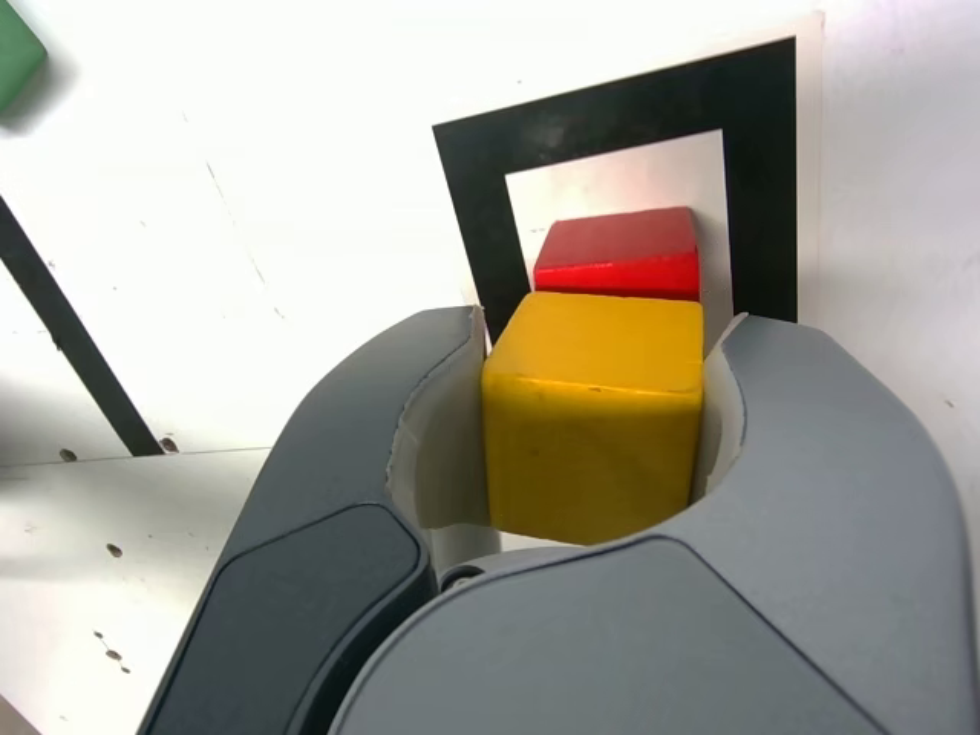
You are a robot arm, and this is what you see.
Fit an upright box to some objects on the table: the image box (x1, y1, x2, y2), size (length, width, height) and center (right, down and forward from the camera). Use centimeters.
- red cube: [533, 207, 700, 302], [3.8, 1.1, 4.5], [3.4, -3.3, 16.0] cm

